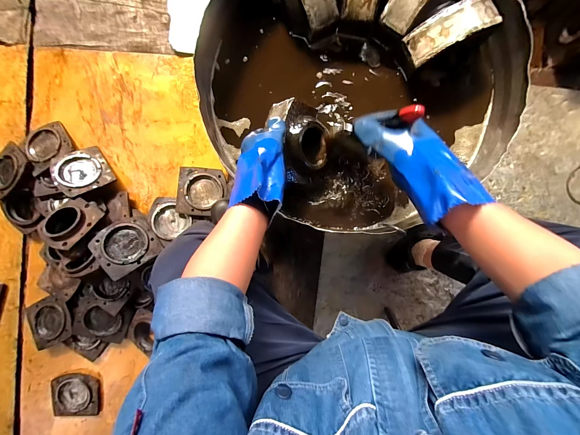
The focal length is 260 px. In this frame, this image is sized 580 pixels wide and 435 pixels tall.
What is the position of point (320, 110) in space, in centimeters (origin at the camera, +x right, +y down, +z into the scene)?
(6.3, -21.9, 52.9)

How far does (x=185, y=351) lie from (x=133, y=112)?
0.95 metres

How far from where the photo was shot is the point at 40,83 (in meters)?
0.95

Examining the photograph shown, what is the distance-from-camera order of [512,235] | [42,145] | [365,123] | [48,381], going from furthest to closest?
[48,381] → [42,145] → [365,123] → [512,235]

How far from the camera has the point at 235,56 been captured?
53.0cm

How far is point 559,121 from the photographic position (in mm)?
801

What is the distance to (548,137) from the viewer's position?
0.81 m

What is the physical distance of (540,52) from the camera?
838mm

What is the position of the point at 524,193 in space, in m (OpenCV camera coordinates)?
(0.755, -0.076, 0.832)

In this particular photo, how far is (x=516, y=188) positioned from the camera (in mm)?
831

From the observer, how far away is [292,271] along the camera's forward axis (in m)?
0.87

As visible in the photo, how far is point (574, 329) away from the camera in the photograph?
0.23m

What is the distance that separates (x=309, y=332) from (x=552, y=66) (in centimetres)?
109.2

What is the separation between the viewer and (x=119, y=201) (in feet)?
2.97

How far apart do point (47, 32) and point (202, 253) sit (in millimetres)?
1204

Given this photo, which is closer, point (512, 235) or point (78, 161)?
point (512, 235)

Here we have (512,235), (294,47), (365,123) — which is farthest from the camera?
(294,47)

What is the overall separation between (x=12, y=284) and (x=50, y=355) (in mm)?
361

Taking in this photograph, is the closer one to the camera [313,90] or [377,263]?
[313,90]

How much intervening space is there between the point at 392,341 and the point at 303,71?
1.662 ft

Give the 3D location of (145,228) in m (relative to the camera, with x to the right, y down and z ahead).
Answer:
(-0.463, 0.034, 0.825)

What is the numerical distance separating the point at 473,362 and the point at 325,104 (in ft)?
1.57

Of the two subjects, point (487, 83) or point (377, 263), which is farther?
point (377, 263)
